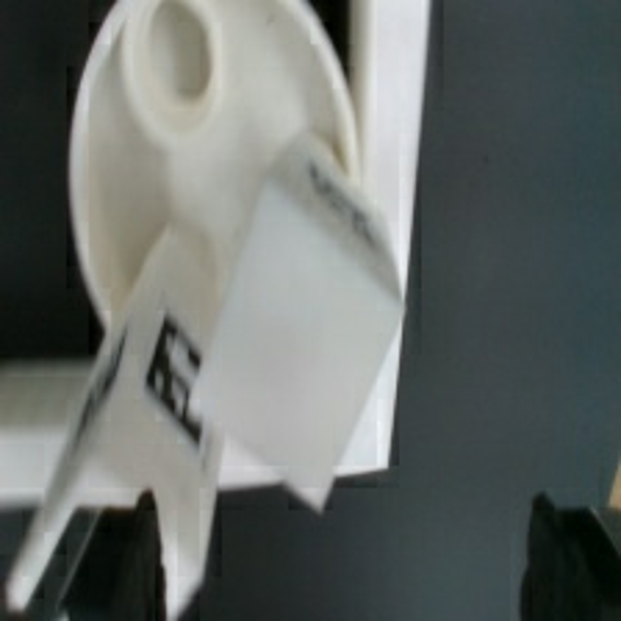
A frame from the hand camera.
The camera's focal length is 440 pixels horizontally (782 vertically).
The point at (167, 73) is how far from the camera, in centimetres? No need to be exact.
16 centimetres
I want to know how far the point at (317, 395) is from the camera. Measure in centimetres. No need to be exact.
10 centimetres
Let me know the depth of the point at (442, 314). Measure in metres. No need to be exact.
0.22 metres
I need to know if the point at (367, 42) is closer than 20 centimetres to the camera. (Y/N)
Y
